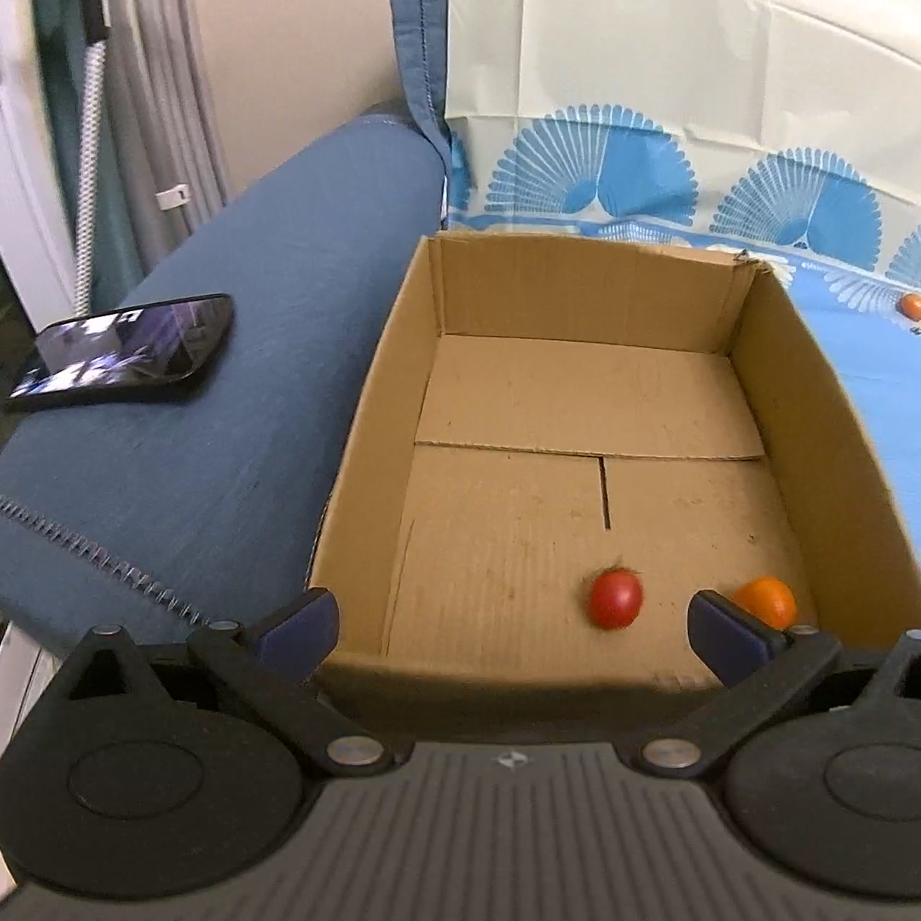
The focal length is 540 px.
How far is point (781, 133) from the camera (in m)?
0.540
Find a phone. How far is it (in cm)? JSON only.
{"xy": [152, 351], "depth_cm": 23.4}
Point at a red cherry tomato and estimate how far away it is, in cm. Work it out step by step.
Position in the image: (618, 592)
Endpoints: (615, 569), (615, 628)
Size in the image = 628 - 569 = 59 px
Real size ≈ 3.4 cm
Depth = focal length × real size / size in the image = 540 × 3.4 / 59 = 31.1 cm
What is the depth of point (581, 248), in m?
0.404
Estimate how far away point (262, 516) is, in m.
0.255
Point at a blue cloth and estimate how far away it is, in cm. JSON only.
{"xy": [208, 491], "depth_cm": 22.7}
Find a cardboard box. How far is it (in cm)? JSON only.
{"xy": [569, 409], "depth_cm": 41.8}
